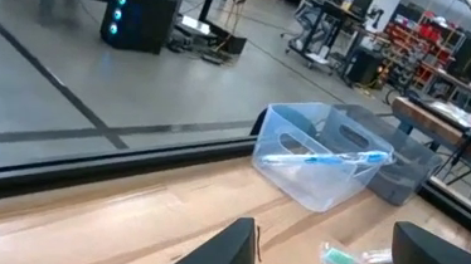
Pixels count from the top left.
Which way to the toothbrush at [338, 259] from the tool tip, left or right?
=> right
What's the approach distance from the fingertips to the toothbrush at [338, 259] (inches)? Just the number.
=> 11.0
